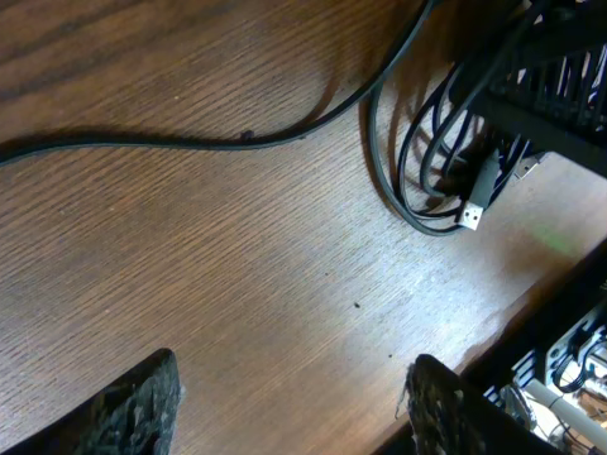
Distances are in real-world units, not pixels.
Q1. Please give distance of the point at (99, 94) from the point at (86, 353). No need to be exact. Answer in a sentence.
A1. The vector from the point at (99, 94) to the point at (86, 353) has a length of 0.10 metres.

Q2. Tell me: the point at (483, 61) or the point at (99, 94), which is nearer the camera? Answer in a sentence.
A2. Between the point at (483, 61) and the point at (99, 94), the one more in the foreground is the point at (99, 94).

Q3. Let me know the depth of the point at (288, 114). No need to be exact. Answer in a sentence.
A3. From the viewpoint of this photo, the point at (288, 114) is 0.16 metres away.

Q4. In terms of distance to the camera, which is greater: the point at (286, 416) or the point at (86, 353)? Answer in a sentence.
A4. For the point at (286, 416) versus the point at (86, 353), the deeper object is the point at (286, 416).

